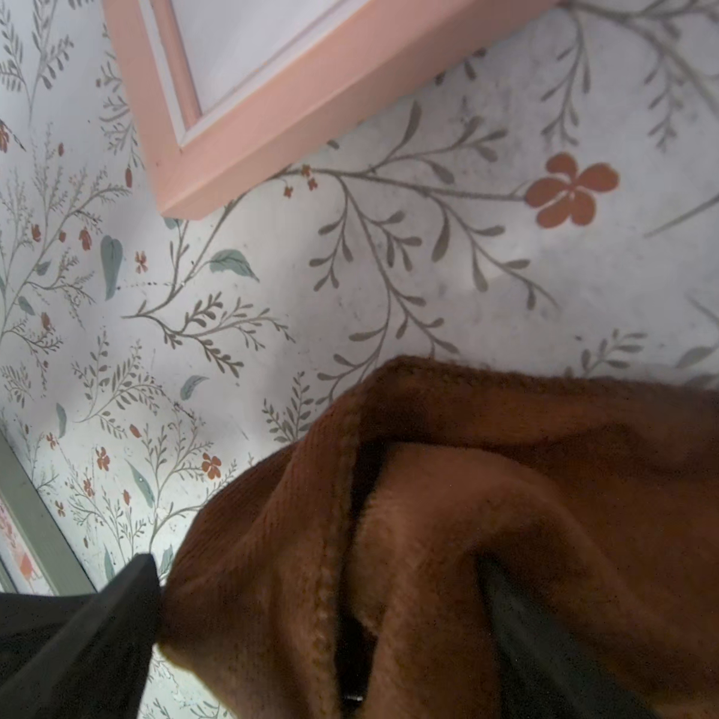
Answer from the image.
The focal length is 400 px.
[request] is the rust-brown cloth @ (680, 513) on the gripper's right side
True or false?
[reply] True
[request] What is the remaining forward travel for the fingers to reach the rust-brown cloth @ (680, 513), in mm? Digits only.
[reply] 8
